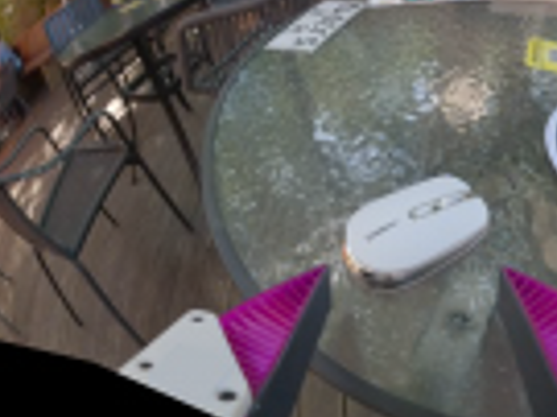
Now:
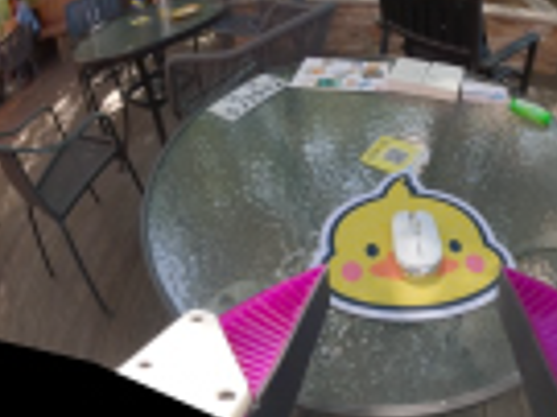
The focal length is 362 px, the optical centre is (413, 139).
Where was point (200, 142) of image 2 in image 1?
[268, 86]
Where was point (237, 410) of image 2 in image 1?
on the gripper
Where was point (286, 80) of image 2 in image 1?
[362, 0]
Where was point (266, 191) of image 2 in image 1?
[425, 123]
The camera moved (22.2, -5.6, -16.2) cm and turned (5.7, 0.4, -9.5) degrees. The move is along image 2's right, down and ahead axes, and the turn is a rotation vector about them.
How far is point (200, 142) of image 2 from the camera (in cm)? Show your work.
Match in image 1: (268, 86)
Lens distortion: too large to triangulate
Depth by eye: about 56.2 cm
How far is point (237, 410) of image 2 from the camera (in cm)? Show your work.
Match in image 1: it moves with the camera, so can't triangulate
Depth by eye: about 5.6 cm
